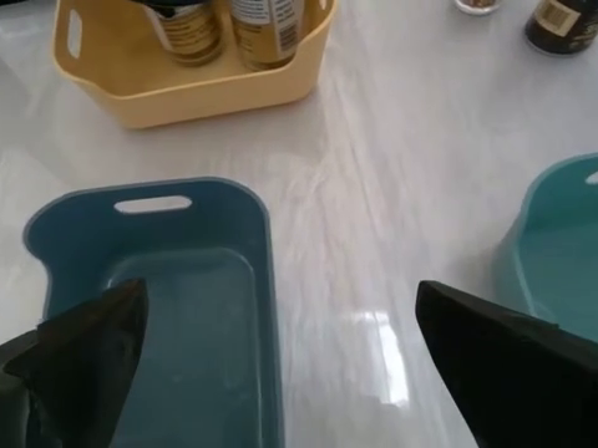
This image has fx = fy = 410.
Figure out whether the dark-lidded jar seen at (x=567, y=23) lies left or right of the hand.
right
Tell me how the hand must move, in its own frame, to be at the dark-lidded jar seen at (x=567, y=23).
right: 0.227 m, up: 0.093 m and forward: 0.237 m
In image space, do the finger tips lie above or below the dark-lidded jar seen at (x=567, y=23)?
below
